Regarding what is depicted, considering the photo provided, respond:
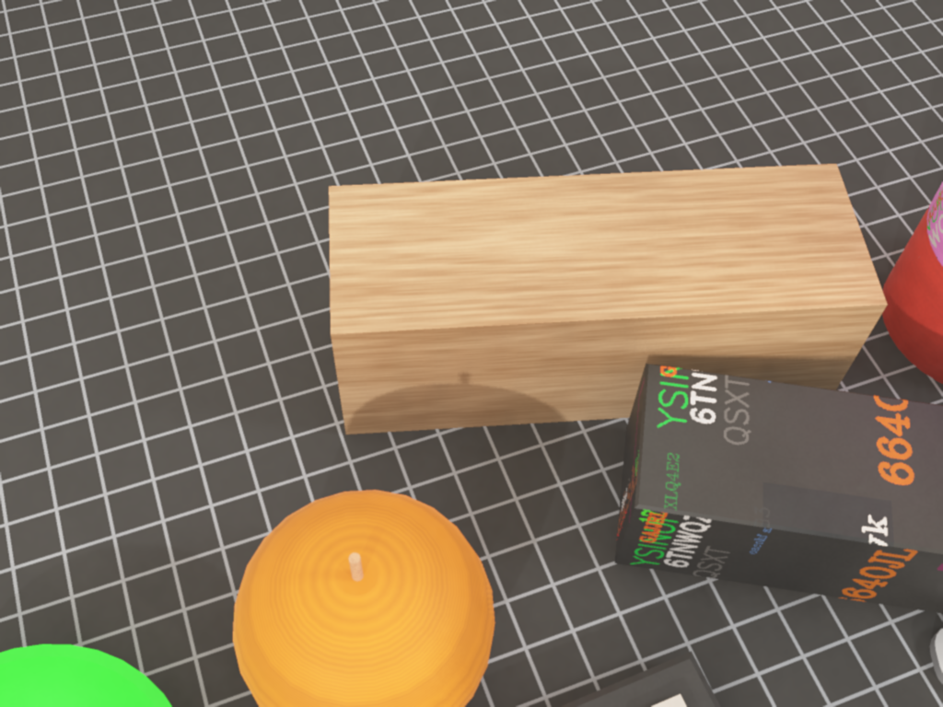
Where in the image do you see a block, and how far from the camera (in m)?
(588, 291), 0.286 m

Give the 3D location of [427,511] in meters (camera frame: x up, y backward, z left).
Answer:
(-0.038, -0.257, 0.011)

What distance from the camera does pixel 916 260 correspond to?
32.6 centimetres

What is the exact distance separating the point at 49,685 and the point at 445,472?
0.119m

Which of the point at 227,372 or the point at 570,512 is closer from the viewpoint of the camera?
the point at 570,512

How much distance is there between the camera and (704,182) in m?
0.309

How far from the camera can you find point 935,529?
0.878ft

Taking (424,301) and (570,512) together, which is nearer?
(424,301)

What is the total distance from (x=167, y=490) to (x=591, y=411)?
0.127 meters

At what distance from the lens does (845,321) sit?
29.2cm

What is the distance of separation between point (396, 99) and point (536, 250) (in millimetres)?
134

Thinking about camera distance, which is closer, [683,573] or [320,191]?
[683,573]

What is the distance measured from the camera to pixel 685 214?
0.302 metres

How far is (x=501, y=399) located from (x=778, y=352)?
80mm

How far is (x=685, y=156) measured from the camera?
0.388 m

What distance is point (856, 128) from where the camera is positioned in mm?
398

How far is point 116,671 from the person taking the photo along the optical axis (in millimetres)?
262

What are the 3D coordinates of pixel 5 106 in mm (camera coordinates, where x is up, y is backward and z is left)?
(91, -393, 172)
